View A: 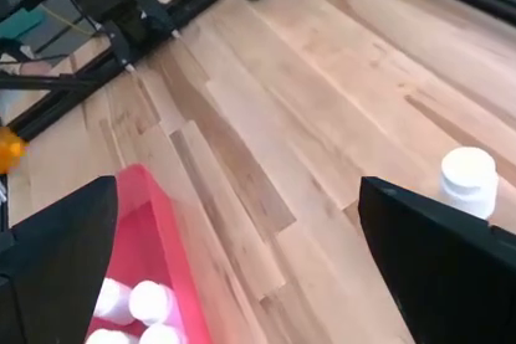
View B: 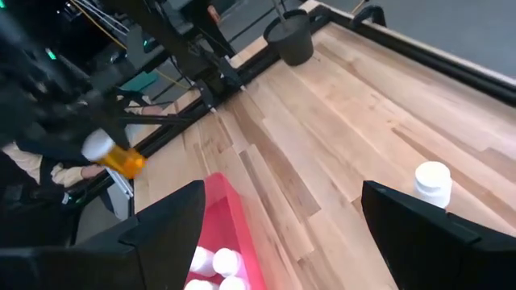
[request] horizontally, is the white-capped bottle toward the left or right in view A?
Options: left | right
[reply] right
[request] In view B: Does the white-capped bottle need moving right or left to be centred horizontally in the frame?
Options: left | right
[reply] left
